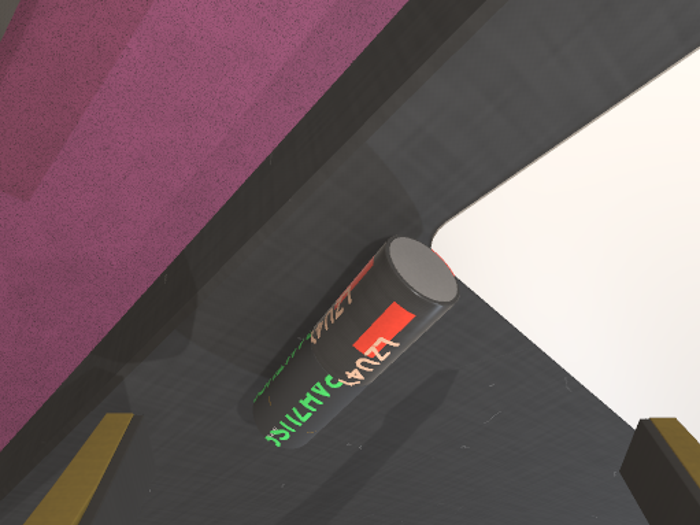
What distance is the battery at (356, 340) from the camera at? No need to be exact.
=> About 117 millimetres
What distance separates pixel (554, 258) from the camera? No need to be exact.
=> About 135 millimetres
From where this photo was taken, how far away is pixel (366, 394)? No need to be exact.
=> About 173 millimetres
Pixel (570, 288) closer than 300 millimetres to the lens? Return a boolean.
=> True
